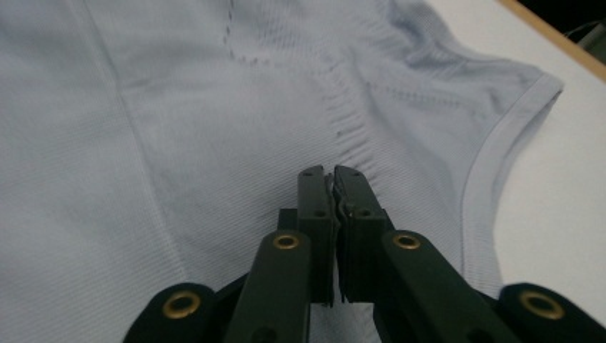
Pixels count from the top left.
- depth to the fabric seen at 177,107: 5 inches
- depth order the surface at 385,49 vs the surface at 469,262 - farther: the surface at 385,49
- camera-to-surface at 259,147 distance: 5 inches
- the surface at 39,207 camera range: 4 inches
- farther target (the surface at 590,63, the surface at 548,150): the surface at 590,63
